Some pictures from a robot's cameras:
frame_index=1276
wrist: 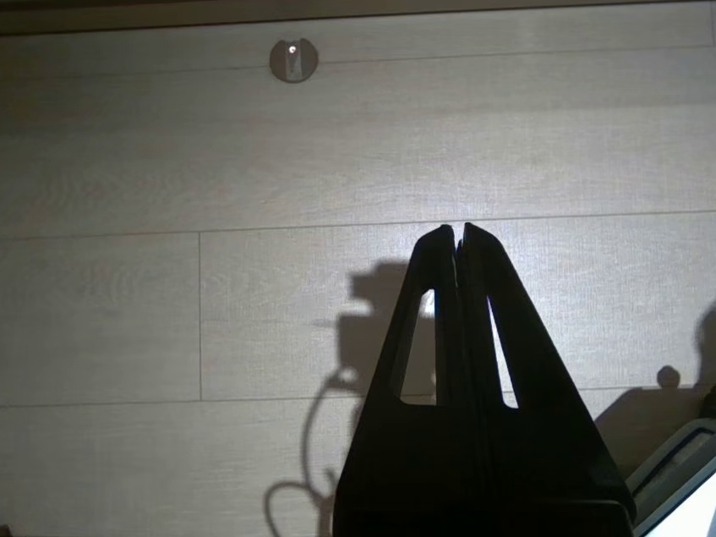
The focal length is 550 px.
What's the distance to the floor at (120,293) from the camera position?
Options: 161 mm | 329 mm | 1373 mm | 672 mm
672 mm
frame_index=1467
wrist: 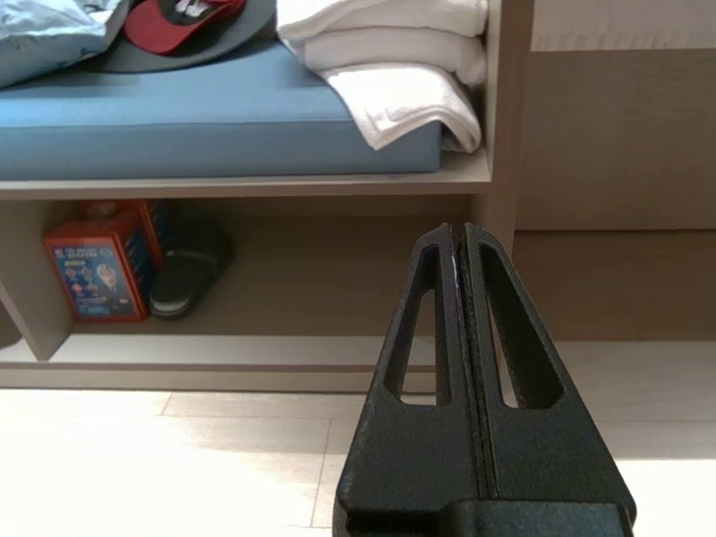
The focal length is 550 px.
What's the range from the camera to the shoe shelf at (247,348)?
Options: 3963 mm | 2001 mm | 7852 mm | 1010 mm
1010 mm
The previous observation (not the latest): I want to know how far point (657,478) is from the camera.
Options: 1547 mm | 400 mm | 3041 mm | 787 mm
400 mm
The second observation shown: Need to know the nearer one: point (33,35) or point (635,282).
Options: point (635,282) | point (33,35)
point (33,35)
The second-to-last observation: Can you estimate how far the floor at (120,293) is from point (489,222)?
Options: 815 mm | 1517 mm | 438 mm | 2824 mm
438 mm
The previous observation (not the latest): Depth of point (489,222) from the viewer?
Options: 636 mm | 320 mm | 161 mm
636 mm
